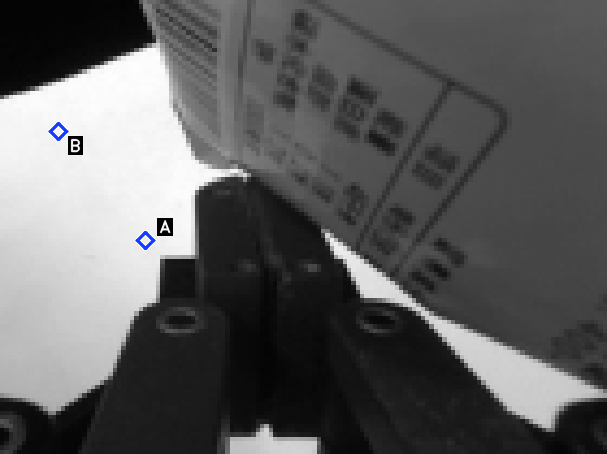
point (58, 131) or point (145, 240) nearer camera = Point (145, 240).
